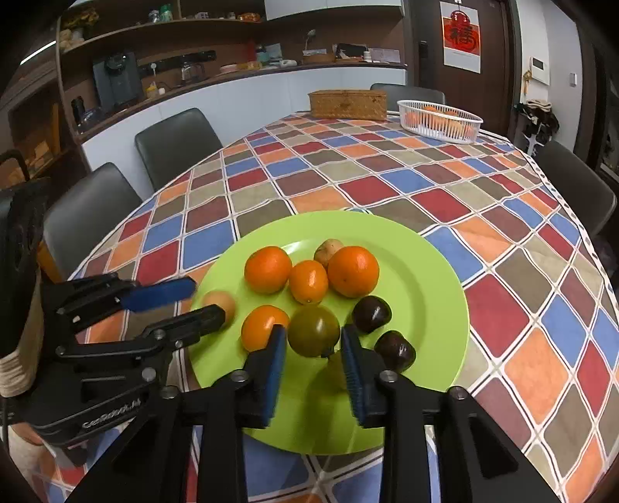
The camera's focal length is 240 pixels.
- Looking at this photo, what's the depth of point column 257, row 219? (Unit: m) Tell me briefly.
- Around 0.290 m.
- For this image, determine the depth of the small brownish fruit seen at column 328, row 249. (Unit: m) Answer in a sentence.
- The camera is 0.197 m from the small brownish fruit seen at column 328, row 249.
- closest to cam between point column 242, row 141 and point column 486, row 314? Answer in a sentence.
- The nearer one is point column 486, row 314.
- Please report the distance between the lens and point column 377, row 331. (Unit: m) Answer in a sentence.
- The camera is 0.165 m from point column 377, row 331.
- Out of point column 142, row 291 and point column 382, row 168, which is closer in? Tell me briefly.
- Closer: point column 142, row 291
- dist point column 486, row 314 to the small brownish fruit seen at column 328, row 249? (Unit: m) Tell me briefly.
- approx 0.153 m
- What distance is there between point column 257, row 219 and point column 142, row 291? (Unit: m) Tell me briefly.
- Roughly 0.180 m.
